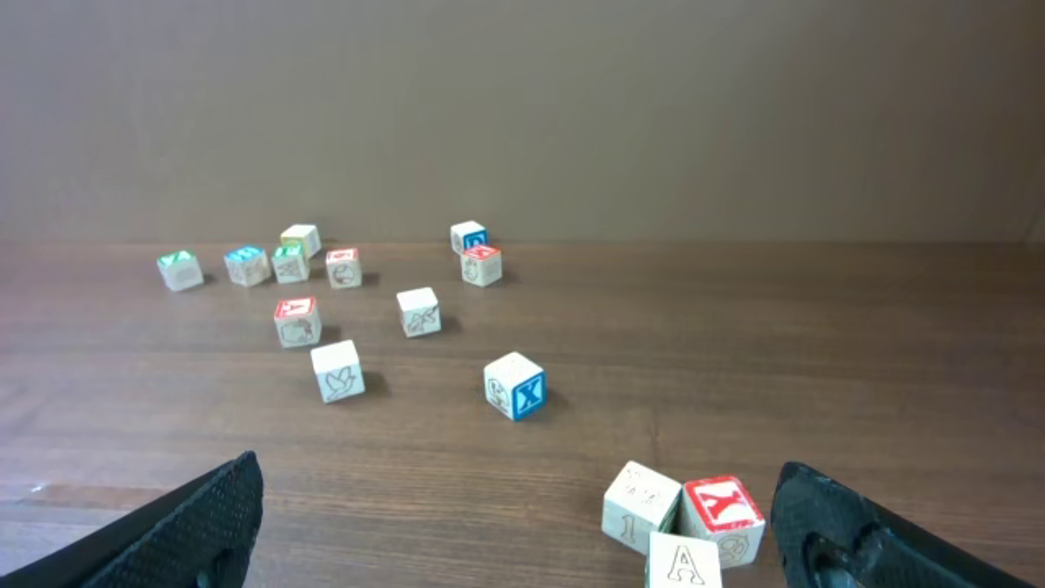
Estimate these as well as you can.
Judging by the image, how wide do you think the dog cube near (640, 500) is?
3.4cm.

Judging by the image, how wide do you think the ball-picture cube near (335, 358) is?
2.9cm.

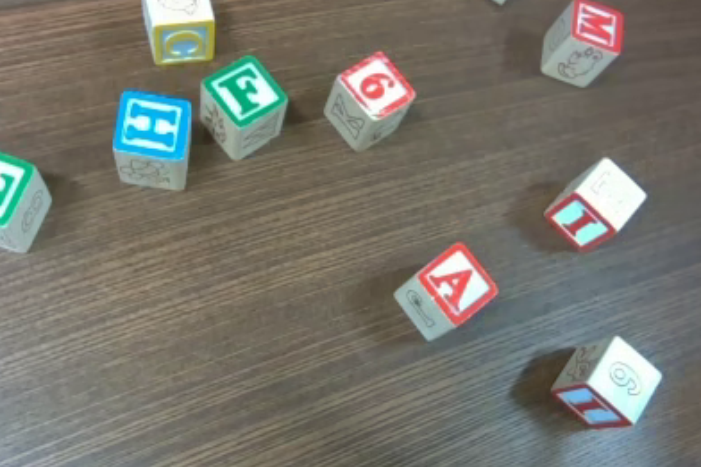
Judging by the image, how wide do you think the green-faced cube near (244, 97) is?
3.9cm.

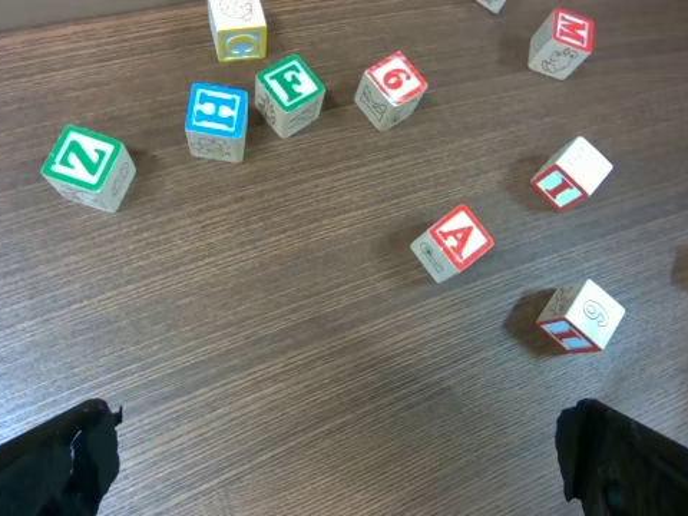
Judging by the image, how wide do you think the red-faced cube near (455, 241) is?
4.0cm.

